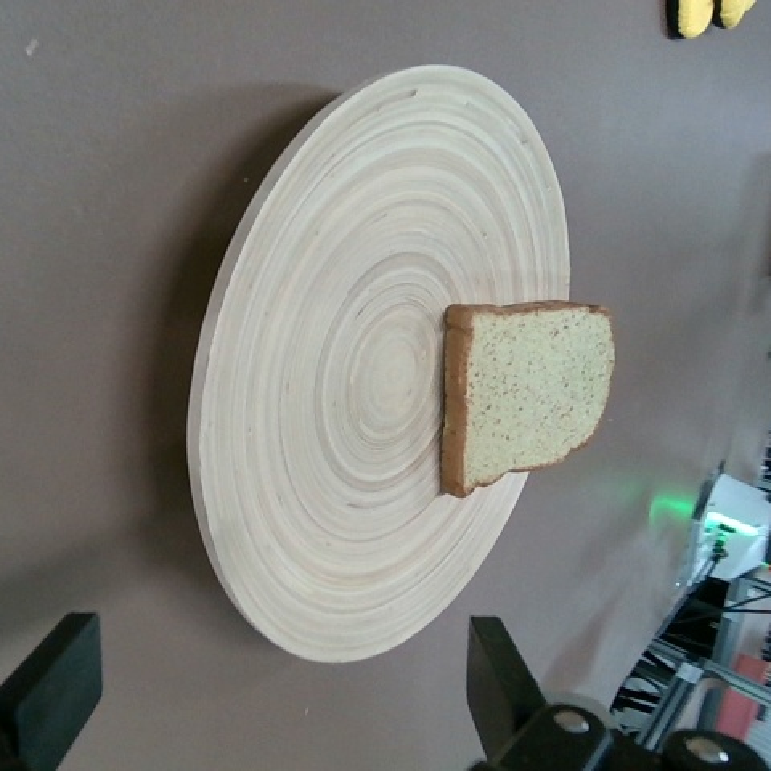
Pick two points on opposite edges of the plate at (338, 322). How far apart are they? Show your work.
Physical size ≈ 27.1 cm
Edges: (305, 657), (440, 65)
Size in the image = √((440 − 305)² + (657 − 65)²) = 607 px
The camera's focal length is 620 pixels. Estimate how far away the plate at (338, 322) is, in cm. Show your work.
Distance from the camera = focal length × physical size ÷ size in the image = 620 × 27.1 ÷ 607 = 27.7 cm
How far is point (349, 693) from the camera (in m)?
0.405
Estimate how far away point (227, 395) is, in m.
0.229
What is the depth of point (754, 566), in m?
1.124
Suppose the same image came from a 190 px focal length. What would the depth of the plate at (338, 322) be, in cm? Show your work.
Distance from the camera = focal length × physical size ÷ size in the image = 190 × 27.1 ÷ 607 = 8.5 cm
